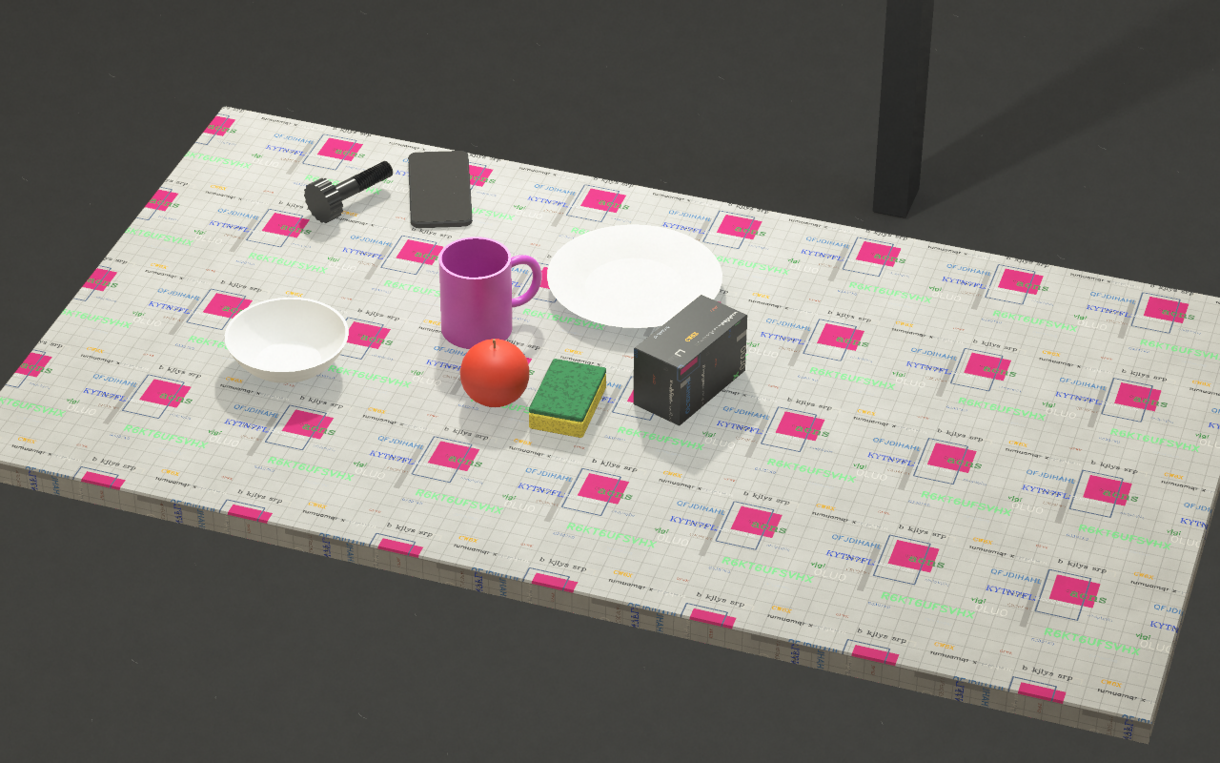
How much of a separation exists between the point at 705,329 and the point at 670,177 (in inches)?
77.93

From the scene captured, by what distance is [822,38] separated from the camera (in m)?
5.586

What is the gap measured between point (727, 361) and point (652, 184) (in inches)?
76.49

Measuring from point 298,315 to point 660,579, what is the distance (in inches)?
21.53

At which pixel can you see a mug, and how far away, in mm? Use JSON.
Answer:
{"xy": [479, 290], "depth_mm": 3329}

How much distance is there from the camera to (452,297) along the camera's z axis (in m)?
3.343

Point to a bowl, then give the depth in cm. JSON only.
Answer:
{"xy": [287, 339], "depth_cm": 337.9}

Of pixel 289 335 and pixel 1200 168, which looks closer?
pixel 289 335

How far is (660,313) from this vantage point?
3.421 metres

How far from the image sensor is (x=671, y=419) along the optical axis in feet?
10.751

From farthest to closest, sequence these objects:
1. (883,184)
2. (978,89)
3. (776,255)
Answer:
(978,89) → (883,184) → (776,255)

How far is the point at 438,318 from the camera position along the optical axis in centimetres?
342.0

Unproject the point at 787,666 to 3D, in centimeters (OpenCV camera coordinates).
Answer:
(24.1, 38.6, 431.8)

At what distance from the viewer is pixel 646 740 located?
13.791 ft

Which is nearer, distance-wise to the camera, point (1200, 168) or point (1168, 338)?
point (1168, 338)

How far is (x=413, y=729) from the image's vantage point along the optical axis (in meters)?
4.218

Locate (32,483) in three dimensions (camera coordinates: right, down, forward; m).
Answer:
(-0.586, 0.103, 3.228)

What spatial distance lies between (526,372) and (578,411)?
72mm

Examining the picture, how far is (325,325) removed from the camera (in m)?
3.370
